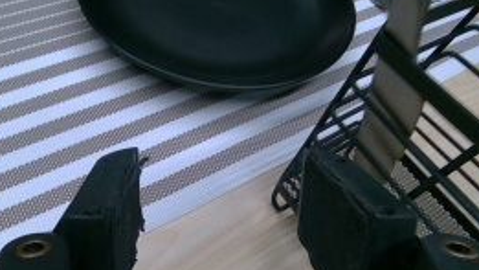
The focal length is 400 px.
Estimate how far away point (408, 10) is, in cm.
11.5
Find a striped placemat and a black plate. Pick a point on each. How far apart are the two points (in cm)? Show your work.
Striped placemat: pixel (33, 100), depth ≈ 25.7 cm
Black plate: pixel (228, 13), depth ≈ 31.4 cm
Difference across the image ≈ 15.2 cm
Depth difference = 31.4 - 25.7 = 5.7 cm
Distance = sqrt(difference across the image^2 + depth difference^2) = sqrt(15.2^2 + 5.7^2) = 16.2 cm
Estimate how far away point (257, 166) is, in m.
0.250
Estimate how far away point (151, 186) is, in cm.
23.4
